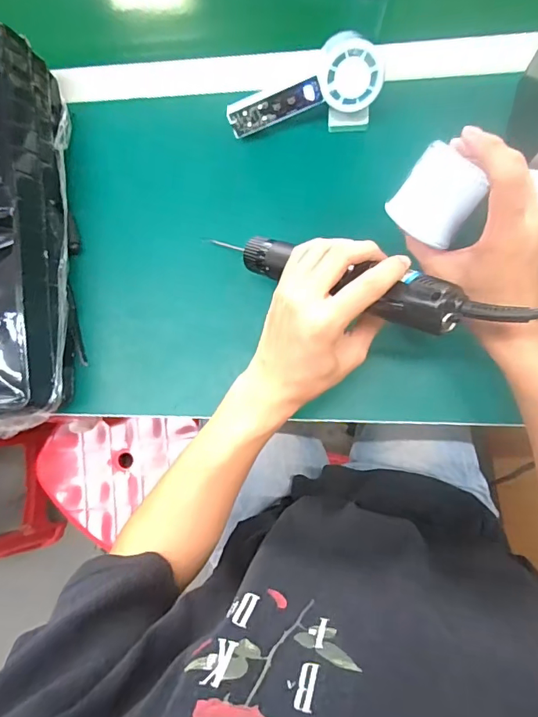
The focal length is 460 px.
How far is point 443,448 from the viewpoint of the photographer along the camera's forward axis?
0.586 meters

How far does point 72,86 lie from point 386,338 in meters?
0.443

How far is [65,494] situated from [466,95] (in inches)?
31.31

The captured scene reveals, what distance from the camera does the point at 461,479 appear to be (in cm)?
57.5

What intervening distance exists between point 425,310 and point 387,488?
0.931 ft

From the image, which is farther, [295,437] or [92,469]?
[92,469]

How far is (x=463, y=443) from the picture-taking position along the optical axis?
1.967ft

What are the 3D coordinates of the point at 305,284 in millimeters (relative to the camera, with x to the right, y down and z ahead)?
(26, -53, 333)

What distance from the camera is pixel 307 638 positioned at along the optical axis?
266mm

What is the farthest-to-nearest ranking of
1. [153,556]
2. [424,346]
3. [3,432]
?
[3,432], [424,346], [153,556]

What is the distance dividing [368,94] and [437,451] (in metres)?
0.411

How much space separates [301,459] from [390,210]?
35.3cm

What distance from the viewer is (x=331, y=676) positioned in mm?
237

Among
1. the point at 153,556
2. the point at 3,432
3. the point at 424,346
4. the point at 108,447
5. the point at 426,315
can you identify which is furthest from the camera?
the point at 108,447

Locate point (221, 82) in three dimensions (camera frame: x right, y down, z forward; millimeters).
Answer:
(-51, -293, 494)

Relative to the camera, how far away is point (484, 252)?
32.1cm

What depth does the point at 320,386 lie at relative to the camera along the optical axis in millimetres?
351

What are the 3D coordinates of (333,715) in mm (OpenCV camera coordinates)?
(30, 164, 213)

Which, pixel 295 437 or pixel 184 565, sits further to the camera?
pixel 295 437

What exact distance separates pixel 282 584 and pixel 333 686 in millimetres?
95

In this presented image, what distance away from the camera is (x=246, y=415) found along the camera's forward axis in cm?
37.3

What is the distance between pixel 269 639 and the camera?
262 mm

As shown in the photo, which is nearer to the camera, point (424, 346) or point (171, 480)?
point (171, 480)
